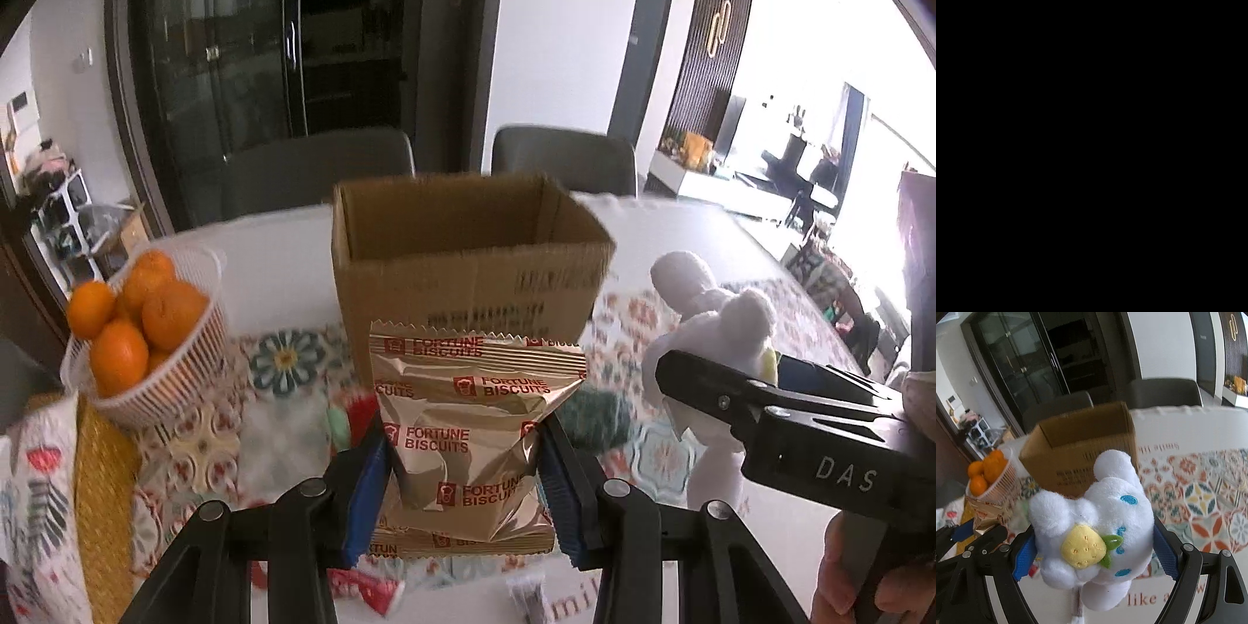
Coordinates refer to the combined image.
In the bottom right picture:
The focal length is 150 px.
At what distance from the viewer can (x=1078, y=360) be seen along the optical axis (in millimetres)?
2592

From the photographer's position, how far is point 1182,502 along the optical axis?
27.8 cm

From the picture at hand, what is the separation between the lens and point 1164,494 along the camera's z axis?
0.30m

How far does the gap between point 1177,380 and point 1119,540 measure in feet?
2.48

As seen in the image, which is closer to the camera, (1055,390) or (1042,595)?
(1042,595)

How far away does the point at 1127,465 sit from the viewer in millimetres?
122

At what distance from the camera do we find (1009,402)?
57.69 inches

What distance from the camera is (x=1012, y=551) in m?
0.07

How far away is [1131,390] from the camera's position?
23.17 inches

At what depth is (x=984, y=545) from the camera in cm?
9.9

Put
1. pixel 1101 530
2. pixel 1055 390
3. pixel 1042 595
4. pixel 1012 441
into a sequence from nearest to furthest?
pixel 1101 530 < pixel 1042 595 < pixel 1012 441 < pixel 1055 390

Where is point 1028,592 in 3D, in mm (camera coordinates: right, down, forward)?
(-147, 278, 220)

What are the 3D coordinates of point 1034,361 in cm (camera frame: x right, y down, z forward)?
(-58.9, -109.8, 114.2)

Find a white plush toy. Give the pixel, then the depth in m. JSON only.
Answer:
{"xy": [1093, 527], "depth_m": 0.080}

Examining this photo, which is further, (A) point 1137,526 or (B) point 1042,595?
(B) point 1042,595

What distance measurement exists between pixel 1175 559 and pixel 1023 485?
48.4cm

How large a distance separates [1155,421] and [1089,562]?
0.54 m

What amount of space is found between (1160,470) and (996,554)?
37.5 centimetres
